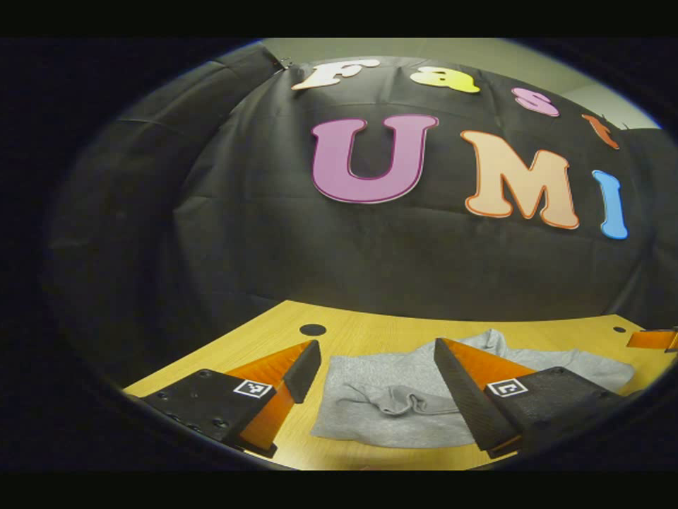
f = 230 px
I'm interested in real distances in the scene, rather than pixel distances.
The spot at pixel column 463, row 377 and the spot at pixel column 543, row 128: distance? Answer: ~71.9 cm.
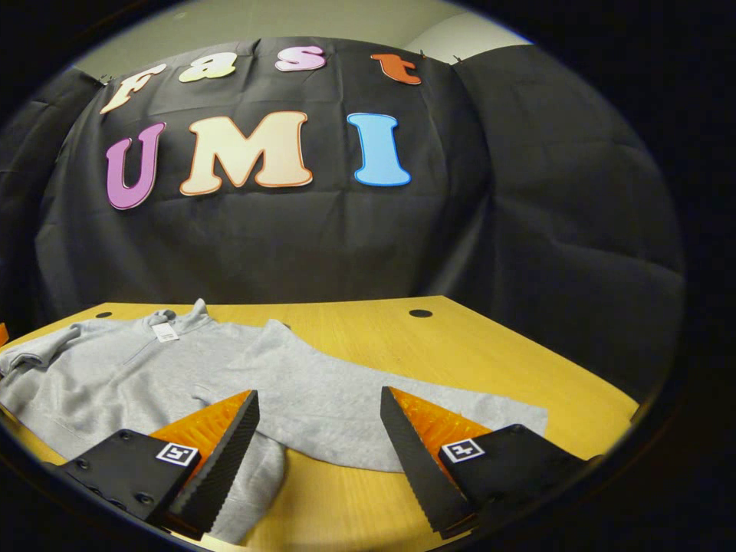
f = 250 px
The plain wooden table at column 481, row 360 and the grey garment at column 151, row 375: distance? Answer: ~50.5 cm.
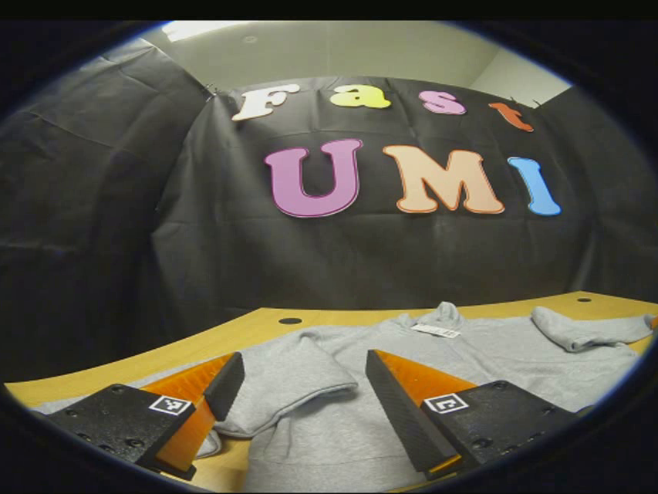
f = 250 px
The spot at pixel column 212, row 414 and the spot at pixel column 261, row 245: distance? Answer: ~63.9 cm.
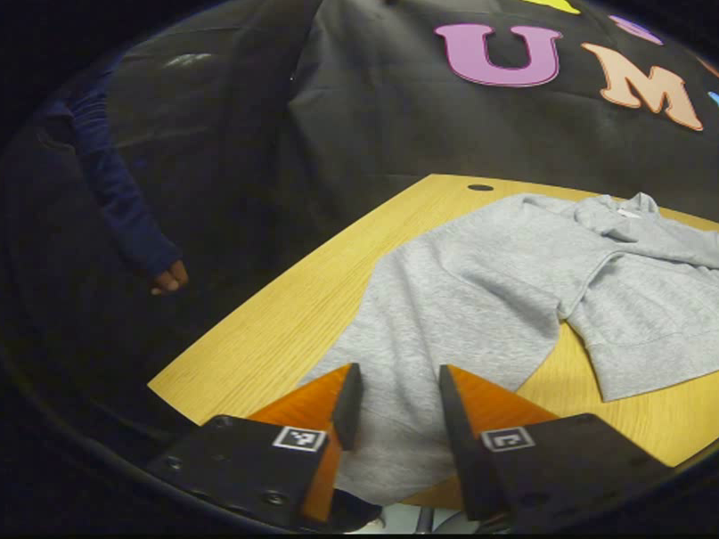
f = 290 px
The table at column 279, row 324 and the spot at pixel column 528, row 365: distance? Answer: ~20.9 cm.
